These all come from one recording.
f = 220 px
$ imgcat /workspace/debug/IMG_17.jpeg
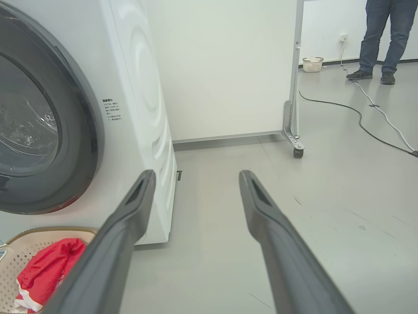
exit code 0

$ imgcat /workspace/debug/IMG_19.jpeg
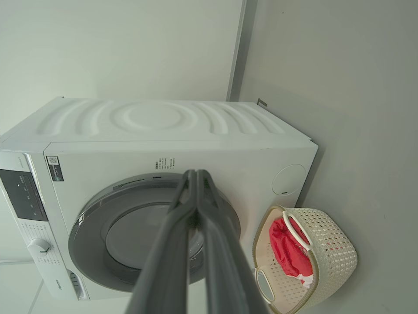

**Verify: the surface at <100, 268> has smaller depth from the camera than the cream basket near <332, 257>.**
no

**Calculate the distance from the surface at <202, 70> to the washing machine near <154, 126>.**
18.5 inches

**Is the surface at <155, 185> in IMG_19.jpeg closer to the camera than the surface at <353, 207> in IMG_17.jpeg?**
yes

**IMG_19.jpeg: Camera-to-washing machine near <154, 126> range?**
21.1 inches

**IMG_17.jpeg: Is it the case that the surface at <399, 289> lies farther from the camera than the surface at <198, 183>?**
no

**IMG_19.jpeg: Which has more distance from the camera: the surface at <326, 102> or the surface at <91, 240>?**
the surface at <326, 102>

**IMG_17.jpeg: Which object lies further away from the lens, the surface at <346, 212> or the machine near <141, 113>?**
the surface at <346, 212>

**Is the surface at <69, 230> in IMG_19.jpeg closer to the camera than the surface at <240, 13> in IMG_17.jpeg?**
yes

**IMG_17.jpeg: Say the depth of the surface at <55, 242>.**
19.7 inches

